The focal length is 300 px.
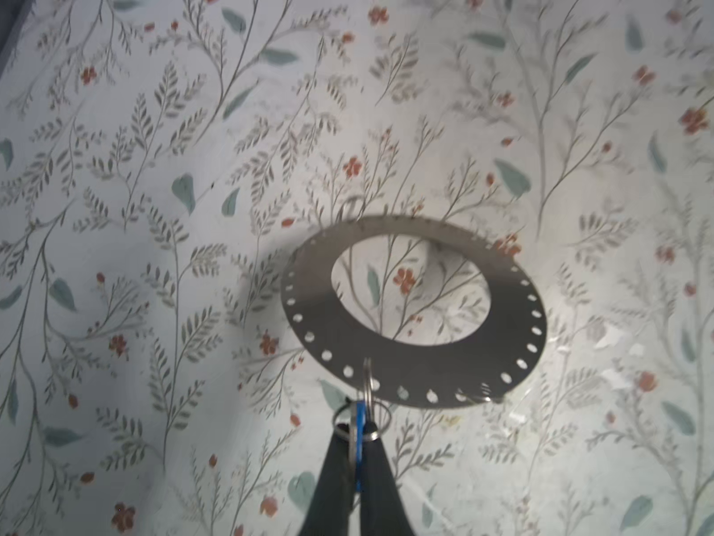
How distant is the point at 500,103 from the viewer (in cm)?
23.3

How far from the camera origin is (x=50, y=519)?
203mm

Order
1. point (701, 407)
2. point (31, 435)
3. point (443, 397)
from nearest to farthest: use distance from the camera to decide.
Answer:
point (443, 397), point (701, 407), point (31, 435)

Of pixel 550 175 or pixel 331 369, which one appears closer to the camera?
pixel 331 369

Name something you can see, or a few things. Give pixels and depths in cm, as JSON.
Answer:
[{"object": "blue-headed key", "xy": [359, 445], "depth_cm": 8.3}]

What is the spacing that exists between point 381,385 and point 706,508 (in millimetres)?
232

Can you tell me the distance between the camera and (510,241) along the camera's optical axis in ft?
0.707

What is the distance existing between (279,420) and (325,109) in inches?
8.70

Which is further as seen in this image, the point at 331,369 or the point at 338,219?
the point at 338,219

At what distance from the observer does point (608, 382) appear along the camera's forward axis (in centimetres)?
19.8

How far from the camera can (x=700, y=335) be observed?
199 millimetres

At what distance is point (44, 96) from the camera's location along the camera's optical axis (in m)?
0.260

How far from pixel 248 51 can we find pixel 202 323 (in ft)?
0.702

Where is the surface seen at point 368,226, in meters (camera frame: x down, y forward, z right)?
(-0.028, 0.221, 0.009)

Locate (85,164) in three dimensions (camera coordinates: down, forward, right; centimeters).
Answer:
(-8.0, 24.6, -22.5)

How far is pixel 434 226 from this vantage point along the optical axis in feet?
0.716

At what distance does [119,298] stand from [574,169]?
350 millimetres

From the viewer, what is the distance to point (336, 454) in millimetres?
79
